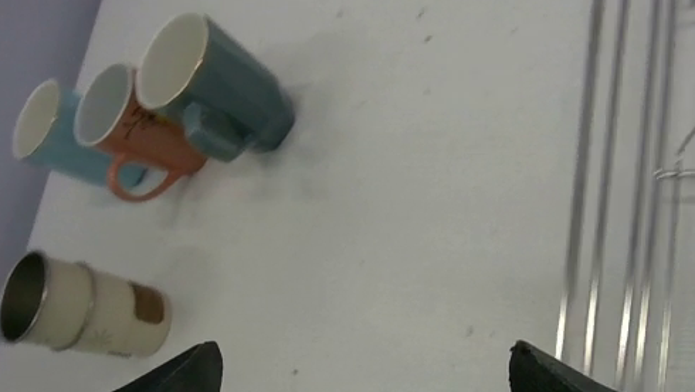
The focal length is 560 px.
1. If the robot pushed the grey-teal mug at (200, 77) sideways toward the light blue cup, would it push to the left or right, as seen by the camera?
Left.
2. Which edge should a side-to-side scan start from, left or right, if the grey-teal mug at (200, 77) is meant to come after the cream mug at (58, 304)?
Left.
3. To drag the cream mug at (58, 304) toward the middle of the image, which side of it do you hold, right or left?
Right.
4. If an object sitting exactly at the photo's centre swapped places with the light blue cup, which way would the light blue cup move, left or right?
Right.
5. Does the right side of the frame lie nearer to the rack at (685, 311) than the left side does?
Yes.
